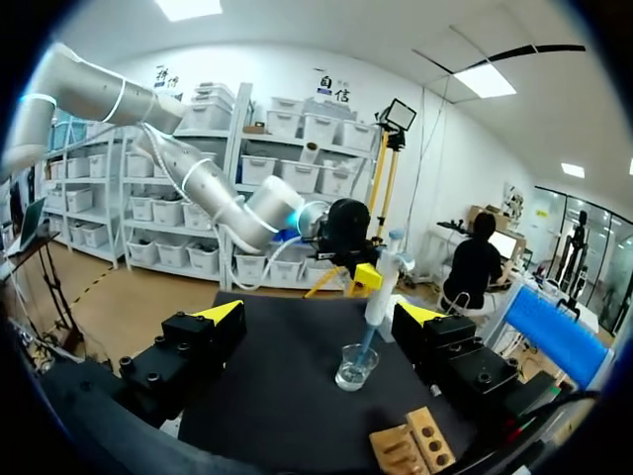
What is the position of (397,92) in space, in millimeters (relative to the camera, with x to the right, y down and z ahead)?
(931, -1693, 2017)

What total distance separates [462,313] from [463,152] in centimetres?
240.7

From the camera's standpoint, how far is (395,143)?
1.75 metres

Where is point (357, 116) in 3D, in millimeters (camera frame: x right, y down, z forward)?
(404, -1267, 2032)

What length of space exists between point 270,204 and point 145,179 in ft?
5.69

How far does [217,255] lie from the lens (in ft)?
5.59

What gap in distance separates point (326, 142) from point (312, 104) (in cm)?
68.7

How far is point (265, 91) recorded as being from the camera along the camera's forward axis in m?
1.77

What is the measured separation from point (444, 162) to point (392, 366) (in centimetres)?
283.9

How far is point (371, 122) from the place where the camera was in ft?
6.82

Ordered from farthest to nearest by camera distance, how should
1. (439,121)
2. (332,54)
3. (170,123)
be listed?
(439,121)
(332,54)
(170,123)

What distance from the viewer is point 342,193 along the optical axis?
1720 mm

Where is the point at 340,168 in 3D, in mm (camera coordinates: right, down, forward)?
(151, -476, 1540)

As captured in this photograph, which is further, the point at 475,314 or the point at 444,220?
the point at 444,220

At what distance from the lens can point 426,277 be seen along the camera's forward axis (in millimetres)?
2577

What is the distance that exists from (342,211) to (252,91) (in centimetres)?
213.4

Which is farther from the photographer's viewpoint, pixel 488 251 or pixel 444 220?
pixel 444 220

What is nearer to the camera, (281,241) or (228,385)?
(228,385)

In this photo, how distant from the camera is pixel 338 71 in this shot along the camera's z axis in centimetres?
183.5

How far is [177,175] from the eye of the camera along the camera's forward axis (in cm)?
37.8

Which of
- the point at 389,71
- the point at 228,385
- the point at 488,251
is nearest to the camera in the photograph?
the point at 228,385

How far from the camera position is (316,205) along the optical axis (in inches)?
18.33

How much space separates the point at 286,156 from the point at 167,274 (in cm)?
172.0
